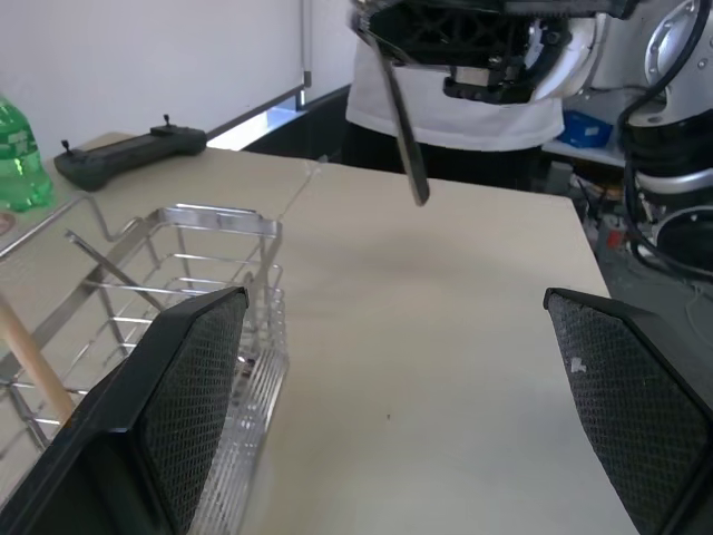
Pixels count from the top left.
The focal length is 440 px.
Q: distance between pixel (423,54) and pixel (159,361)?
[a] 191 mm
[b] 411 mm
a
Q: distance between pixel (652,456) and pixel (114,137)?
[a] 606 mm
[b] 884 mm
b
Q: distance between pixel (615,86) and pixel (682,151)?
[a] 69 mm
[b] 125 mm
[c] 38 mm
a
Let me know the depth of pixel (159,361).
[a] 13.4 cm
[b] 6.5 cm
b
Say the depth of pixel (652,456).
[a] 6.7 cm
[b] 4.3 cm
a
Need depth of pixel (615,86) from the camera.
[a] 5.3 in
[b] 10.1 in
b
